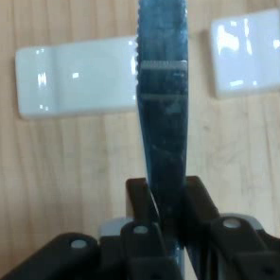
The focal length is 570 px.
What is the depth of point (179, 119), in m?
0.17
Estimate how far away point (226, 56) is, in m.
0.33
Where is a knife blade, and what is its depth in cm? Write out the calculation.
Pixel: (164, 76)
Opposite edges: (136, 68), (187, 68)
Span in pixels = 187 − 136 = 51 px
Real span ≈ 1.5 cm
Depth = focal length × real span / span in pixels = 570 × 1.5 / 51 = 16.8 cm
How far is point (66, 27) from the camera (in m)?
0.37
